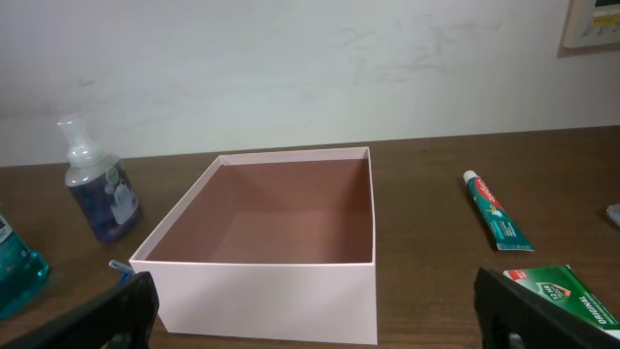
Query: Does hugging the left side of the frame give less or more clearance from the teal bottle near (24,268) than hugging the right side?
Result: Less.
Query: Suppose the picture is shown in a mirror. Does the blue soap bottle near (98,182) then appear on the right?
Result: Yes.
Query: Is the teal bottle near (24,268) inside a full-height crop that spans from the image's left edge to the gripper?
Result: Yes.
